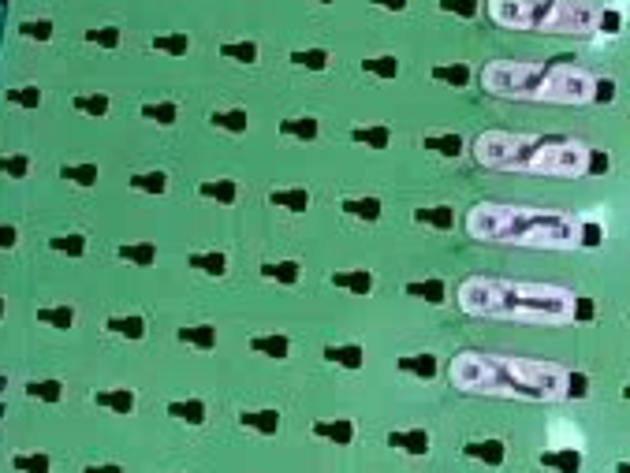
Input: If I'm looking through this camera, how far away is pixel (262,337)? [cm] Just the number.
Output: 57.3
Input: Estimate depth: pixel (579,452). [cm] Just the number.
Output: 54.8
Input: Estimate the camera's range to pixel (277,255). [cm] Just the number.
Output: 57.5
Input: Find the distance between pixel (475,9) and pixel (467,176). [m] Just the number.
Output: 0.127
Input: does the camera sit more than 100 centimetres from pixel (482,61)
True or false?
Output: False
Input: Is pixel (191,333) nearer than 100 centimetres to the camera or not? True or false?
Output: True
